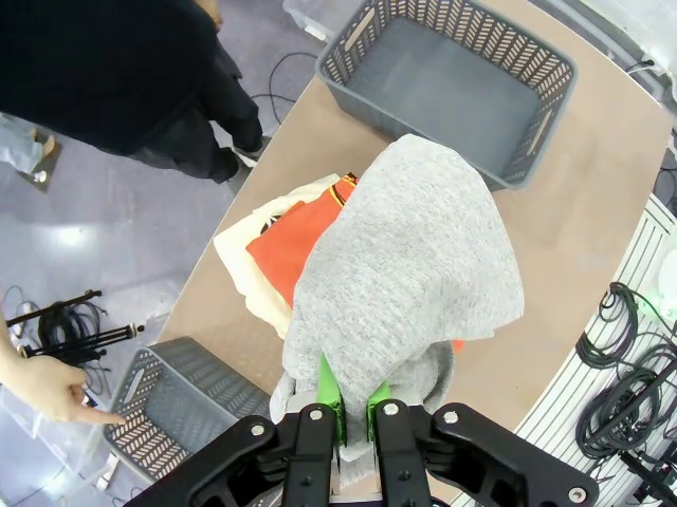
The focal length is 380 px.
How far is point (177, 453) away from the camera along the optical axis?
58.3 cm

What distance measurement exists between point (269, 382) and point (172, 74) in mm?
562

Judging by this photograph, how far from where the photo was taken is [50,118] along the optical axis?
0.444m

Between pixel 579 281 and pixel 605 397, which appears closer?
pixel 579 281

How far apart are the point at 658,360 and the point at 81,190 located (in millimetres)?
2316

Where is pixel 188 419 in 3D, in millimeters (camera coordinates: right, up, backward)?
(-265, -298, -610)

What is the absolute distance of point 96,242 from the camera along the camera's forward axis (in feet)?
5.246

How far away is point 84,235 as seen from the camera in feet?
5.288

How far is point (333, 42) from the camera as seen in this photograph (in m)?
0.442

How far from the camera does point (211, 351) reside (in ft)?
1.981

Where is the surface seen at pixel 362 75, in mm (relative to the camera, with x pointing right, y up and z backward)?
(41, 282, -558)

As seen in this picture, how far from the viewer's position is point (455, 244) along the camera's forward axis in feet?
0.446

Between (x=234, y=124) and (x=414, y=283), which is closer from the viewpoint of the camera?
(x=414, y=283)

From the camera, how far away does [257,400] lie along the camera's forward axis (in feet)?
1.817

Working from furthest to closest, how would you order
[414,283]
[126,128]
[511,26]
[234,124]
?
[234,124], [126,128], [511,26], [414,283]

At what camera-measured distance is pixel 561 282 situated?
20.95 inches

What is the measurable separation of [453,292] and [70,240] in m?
2.048

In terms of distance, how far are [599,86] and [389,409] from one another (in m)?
0.693

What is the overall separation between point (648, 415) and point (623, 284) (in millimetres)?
350

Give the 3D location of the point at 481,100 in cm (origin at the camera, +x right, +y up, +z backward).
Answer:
(22.8, 24.1, -53.7)

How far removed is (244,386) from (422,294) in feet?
1.688

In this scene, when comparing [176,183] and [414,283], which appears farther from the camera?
[176,183]

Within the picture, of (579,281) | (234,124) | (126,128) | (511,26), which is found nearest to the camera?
(511,26)
